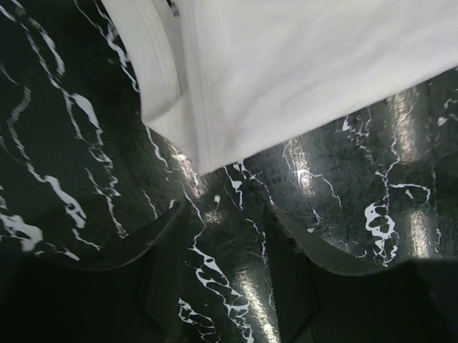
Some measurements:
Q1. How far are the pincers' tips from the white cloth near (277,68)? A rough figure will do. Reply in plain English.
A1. The straight-line distance between the gripper tips and the white cloth near (277,68) is 4 in.

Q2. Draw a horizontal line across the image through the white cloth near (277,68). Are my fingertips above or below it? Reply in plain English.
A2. In the image, the fingertips are below the white cloth near (277,68).

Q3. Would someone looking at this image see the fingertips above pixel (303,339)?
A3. Yes.

